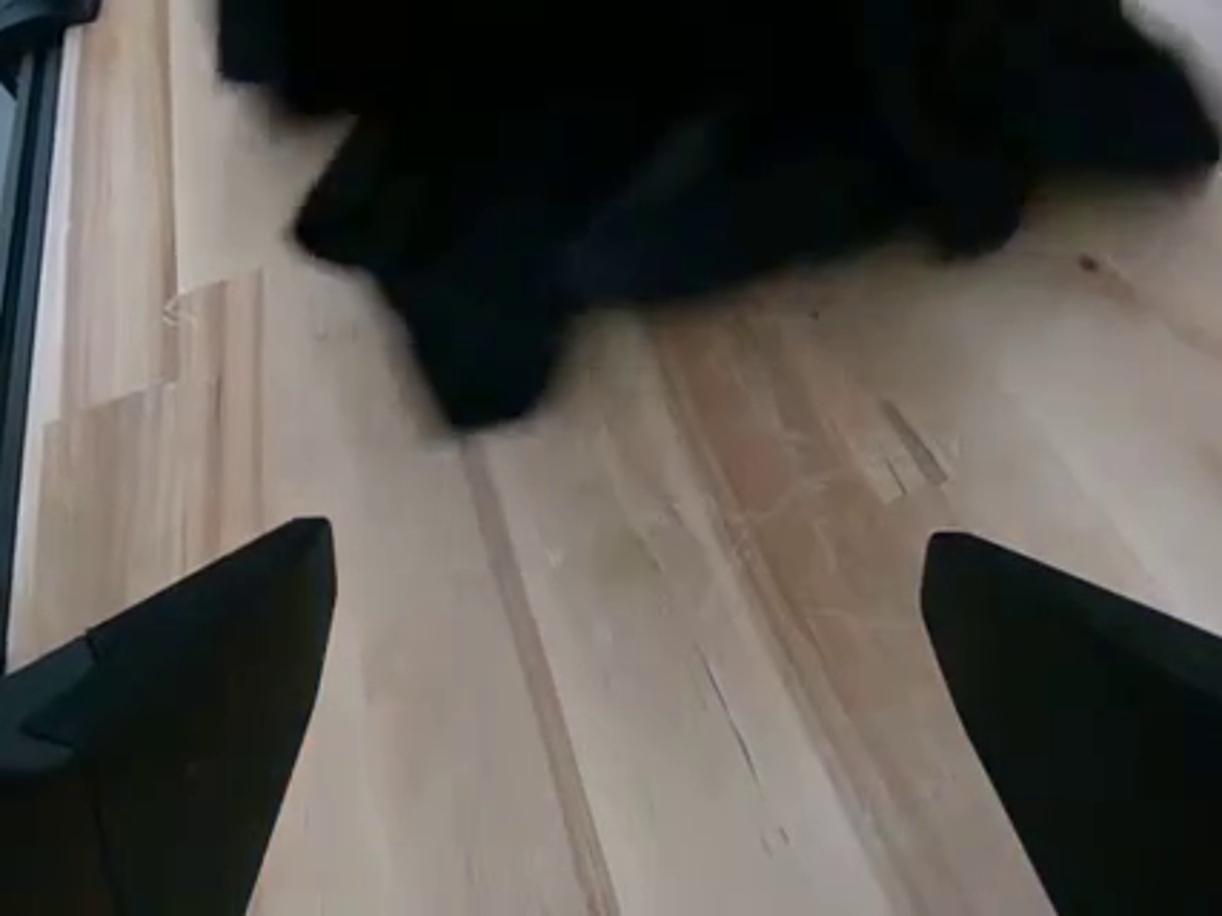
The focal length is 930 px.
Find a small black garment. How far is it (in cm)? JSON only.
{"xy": [679, 84], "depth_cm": 30.9}
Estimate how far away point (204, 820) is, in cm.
7.5
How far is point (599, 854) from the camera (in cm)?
19.4
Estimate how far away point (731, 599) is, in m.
0.219
